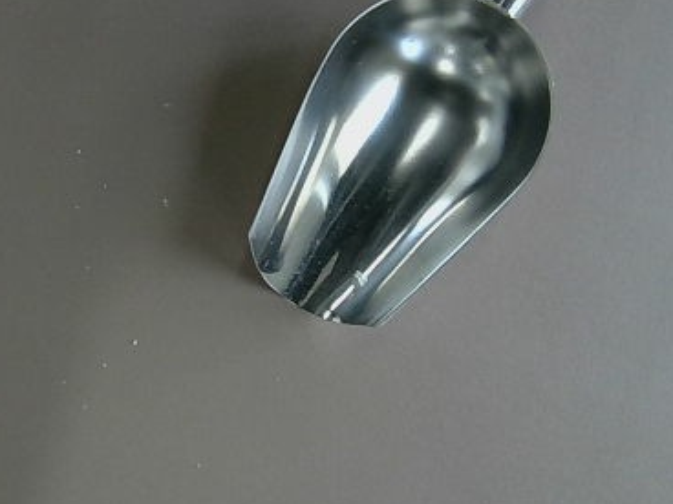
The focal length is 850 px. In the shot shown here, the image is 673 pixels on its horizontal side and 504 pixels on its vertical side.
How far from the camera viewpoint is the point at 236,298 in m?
0.371

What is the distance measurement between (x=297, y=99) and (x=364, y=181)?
5.1 cm

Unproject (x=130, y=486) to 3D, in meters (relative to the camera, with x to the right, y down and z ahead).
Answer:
(-0.090, 0.103, 0.364)

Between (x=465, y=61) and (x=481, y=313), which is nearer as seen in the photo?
(x=465, y=61)

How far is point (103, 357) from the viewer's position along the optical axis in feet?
1.189

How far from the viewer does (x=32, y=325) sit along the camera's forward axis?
1.174 feet

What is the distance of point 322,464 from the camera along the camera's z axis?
0.377 meters

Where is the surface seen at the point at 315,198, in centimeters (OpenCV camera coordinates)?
(-0.9, -2.3, 35.8)

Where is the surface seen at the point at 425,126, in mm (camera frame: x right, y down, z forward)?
(37, -53, 361)

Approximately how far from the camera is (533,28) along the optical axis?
0.393 meters

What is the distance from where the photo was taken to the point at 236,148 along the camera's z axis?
0.372 metres

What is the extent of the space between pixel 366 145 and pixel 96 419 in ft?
0.546

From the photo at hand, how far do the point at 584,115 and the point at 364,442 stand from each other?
17.9cm

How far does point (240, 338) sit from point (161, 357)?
0.035 metres

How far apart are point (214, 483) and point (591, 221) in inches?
8.14

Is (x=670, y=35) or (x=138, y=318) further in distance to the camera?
(x=670, y=35)

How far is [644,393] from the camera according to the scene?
399 millimetres

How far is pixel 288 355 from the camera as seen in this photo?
1.229 feet

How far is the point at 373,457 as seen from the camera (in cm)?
38.0

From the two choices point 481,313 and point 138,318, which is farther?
point 481,313

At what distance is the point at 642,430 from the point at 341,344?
0.145 metres
